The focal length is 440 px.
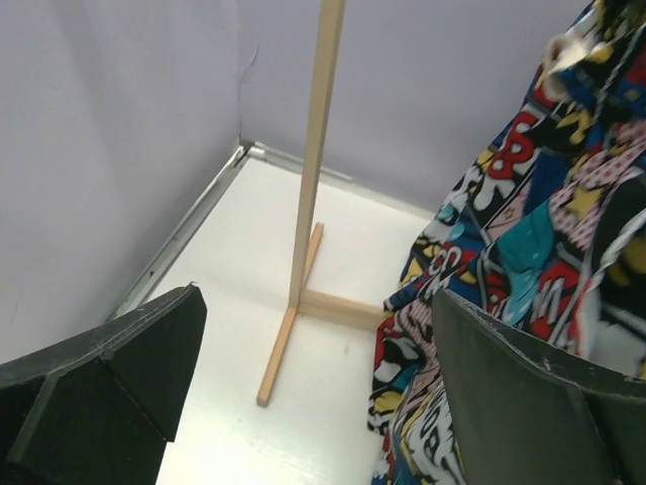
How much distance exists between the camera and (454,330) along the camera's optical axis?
12.0 centimetres

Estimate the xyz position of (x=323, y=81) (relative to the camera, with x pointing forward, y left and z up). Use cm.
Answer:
(30.0, 0.0, 11.0)

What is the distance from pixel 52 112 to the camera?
0.386m

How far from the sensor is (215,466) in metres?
0.470

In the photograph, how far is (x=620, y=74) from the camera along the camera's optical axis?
20.4cm

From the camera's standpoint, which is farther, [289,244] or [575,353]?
[289,244]

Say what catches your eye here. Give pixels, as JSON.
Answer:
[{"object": "comic print shorts", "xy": [603, 202]}]

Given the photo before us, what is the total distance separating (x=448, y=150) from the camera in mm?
643

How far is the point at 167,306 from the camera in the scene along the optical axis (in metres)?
0.120

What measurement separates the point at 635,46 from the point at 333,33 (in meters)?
0.162

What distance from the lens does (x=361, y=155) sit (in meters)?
0.701

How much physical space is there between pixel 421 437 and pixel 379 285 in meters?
0.340

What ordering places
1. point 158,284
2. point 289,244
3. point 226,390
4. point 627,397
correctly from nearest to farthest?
1. point 627,397
2. point 226,390
3. point 158,284
4. point 289,244

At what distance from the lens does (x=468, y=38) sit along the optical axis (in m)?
0.517

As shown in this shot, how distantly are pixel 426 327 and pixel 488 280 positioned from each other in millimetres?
162

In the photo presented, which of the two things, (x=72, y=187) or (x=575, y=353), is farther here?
(x=72, y=187)

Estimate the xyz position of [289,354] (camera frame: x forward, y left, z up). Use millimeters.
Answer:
(559, 43, -143)

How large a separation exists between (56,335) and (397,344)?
393 mm
